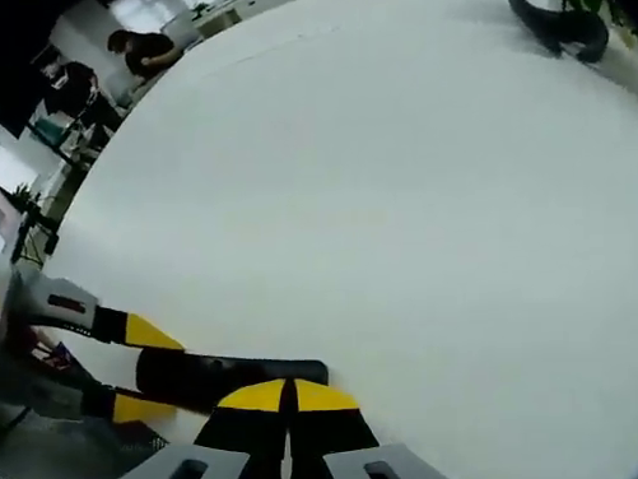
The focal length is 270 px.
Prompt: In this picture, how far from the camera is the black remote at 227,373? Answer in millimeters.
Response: 136mm.

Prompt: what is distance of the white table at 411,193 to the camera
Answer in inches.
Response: 6.7in.

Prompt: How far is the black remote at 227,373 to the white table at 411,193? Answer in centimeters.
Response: 16.2cm.

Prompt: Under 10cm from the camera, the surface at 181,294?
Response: No.

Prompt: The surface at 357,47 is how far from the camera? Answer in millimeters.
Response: 297mm.

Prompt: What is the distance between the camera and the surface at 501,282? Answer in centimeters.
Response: 12.5cm.

